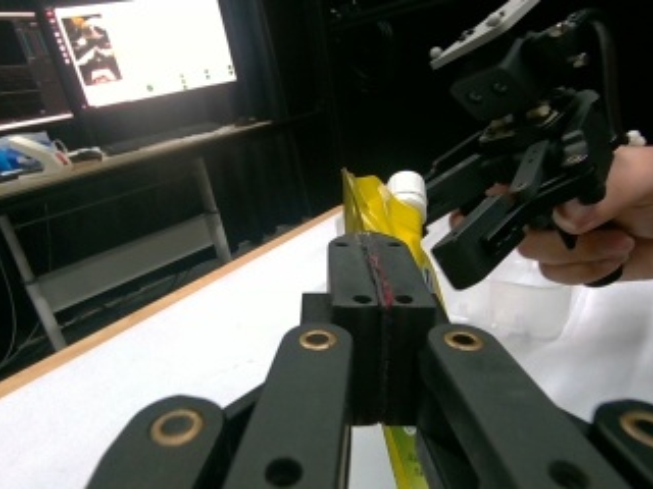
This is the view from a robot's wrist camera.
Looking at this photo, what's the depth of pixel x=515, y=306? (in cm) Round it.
37 cm
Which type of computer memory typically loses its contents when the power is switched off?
Random-access memory (RAM)
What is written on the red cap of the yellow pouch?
The cap of the yellow pouch is white rather than red, and no writing is legible on it.
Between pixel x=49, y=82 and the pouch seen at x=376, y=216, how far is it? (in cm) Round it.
163 cm
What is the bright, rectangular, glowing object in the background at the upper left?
A monitor screen
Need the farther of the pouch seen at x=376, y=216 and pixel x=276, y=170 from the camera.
Pixel x=276, y=170
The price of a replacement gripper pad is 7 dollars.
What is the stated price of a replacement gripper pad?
The stated price of a replacement gripper pad is 7 dollars.
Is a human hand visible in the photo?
Yes, a human hand is visible on the right side.
